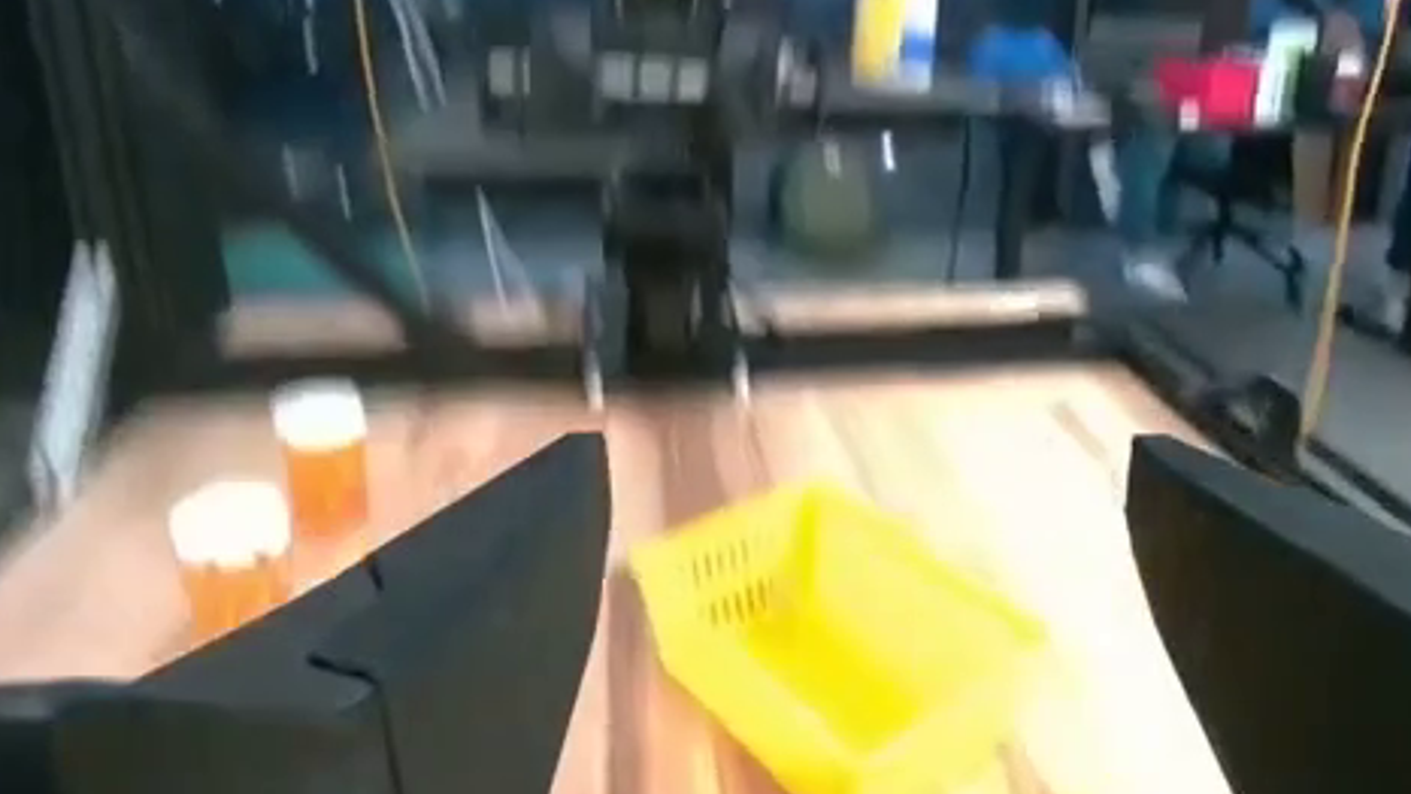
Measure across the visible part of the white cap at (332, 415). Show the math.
True span ≈ 4.7 cm
Edge pixels: (274, 415), (364, 415)
Span in pixels = 364 - 274 = 90 px
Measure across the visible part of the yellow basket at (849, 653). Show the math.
True span ≈ 15.5 cm
Edge pixels: (711, 515), (977, 768)
Span in pixels = sqrt((977 - 711)^2 + (768 - 515)^2) = 367 px
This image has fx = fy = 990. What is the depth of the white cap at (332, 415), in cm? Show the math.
Depth = focal length * true span / span in pixels = 990 * 4.7 / 90 = 51.7 cm
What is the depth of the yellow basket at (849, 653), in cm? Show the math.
Depth = focal length * true span / span in pixels = 990 * 15.5 / 367 = 41.8 cm
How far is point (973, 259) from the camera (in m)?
3.260
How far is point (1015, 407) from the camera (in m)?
0.716
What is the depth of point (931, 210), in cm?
323.9
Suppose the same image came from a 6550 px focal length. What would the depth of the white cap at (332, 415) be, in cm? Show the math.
Depth = focal length * true span / span in pixels = 6550 * 4.7 / 90 = 342.1 cm
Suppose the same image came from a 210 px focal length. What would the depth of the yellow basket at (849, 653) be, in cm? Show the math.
Depth = focal length * true span / span in pixels = 210 * 15.5 / 367 = 8.9 cm
